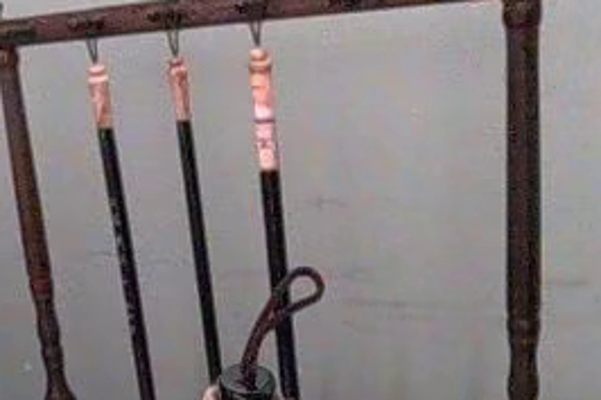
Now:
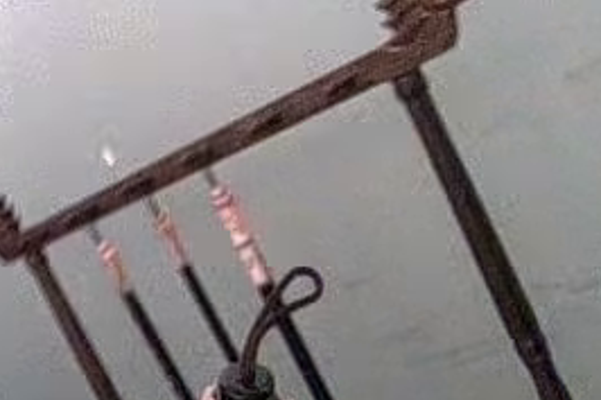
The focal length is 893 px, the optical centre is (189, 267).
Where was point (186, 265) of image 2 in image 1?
[186, 120]
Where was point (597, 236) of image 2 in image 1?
[591, 238]
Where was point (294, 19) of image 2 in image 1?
out of view
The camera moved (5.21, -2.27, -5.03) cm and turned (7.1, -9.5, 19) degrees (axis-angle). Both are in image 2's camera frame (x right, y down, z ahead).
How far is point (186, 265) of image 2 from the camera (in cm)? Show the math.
In image 1: (186, 120)
Lens distortion: small
With the camera's turn undone = (186, 120) rotated by (-7.1, 9.5, -19) degrees = (302, 214)
Parallax in x = 302 − 186 = 116 px
Pixels from centre = 302 − 189 = 113 px
Depth = (focal length × move right − pixels from centre × move ahead) / parallax = (893 × 5.21 − 113 × (-5.03)) / 116 = (4652.53 − (-568.39)) / 116 = 5220.92 / 116 = 45.0 cm
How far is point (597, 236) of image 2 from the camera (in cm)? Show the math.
In image 1: (591, 238)
Lens distortion: small
With the camera's turn undone = (591, 238) rotated by (-7.1, 9.5, -19) degrees = (763, 183)
Parallax in x = 763 − 597 = 166 px
Pixels from centre = 763 − 189 = 574 px
Depth = (focal length × move right − pixels from centre × move ahead) / parallax = (893 × 5.21 − 574 × (-5.03)) / 166 = (4652.53 − (-2887.22)) / 166 = 7539.75 / 166 = 45.4 cm
